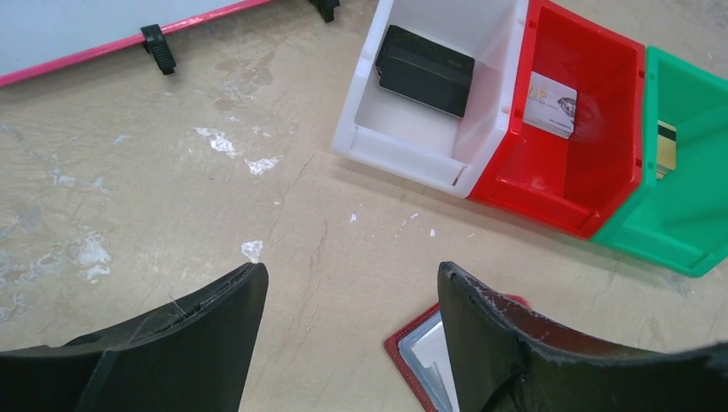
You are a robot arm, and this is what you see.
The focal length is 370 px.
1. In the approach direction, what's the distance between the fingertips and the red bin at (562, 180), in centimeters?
18.9cm
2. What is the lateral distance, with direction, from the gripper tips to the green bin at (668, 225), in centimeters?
Right: 31.5cm
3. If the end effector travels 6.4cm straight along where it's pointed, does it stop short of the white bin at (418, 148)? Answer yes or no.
Yes
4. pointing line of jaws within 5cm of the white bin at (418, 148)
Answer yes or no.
No
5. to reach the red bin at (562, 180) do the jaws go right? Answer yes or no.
Yes
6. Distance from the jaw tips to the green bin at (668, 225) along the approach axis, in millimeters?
159mm
